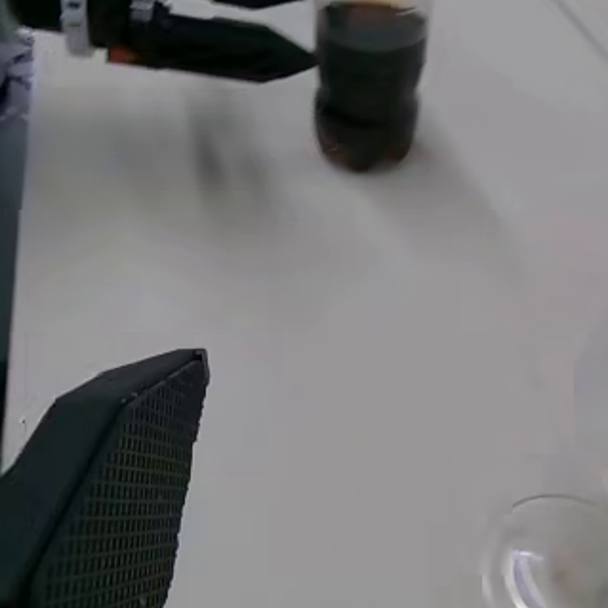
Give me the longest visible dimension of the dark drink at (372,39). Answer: Somewhere around 9.0 centimetres.
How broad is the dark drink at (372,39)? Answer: Maybe 5.2 centimetres.
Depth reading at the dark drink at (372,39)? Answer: Maybe 36.8 centimetres.
